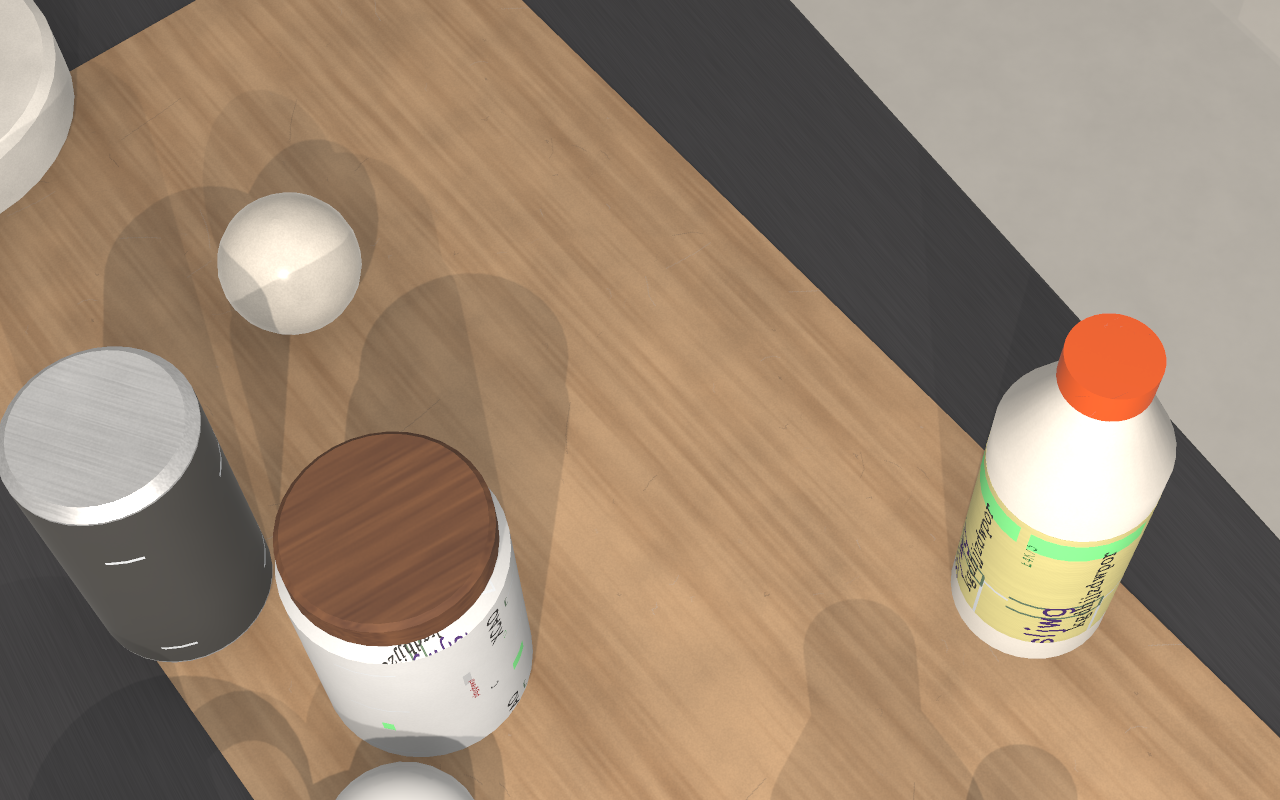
Input: Pick the farther one: the can at (137, 501) or the point at (554, 674). Tell me briefly.
Output: It would be the point at (554, 674).
Input: Could you estimate how far the ball at (289, 263) is from the camera? A rough figure will do. Tell me briefly.
Output: Roughly 27 inches.
Input: Estimate depth: the bottle at (1065, 490). A rough figure will do. Tell me briefly.
Output: It's about 22 inches away.
Input: The jar at (405, 592) further away than the point at (679, 440)? Reply YES or NO.
Output: NO
Input: What distance separates the point at (231, 597) from the camera? A rough figure will do. Tell me briefly.
Output: Somewhere near 26 inches.
